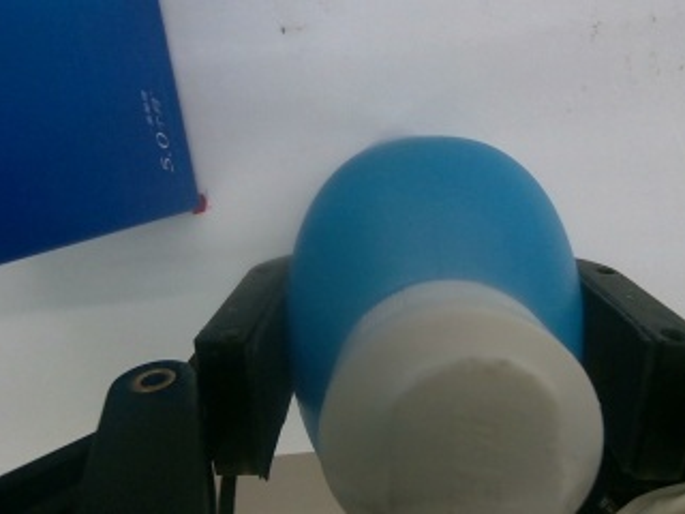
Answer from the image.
- depth order the spot at (x=615, y=219) vs the white cap seen at (x=465, y=418) - farther: the spot at (x=615, y=219)
- the spot at (x=20, y=116) camera depth: 12 cm
- line length the white cap seen at (x=465, y=418) to the spot at (x=529, y=131): 20 cm
